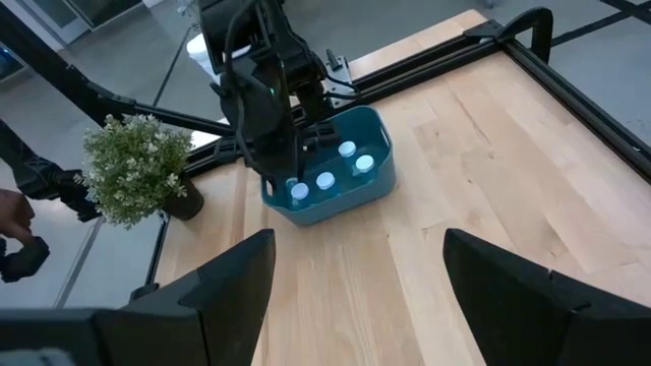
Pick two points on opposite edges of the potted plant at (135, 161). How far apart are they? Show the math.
Real span ≈ 17.0 cm
Edges: (129, 116), (144, 216)
Span in the image = sqrt((144 - 129)^2 + (216 - 116)^2) = 101 px
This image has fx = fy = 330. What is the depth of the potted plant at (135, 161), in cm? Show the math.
Depth = focal length * real span / span in the image = 330 * 17.0 / 101 = 55.5 cm
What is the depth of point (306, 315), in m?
0.428
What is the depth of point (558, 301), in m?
0.060
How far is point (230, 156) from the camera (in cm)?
46.4
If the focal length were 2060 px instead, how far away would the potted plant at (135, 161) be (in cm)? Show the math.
Depth = focal length * real span / span in the image = 2060 * 17.0 / 101 = 346.7 cm
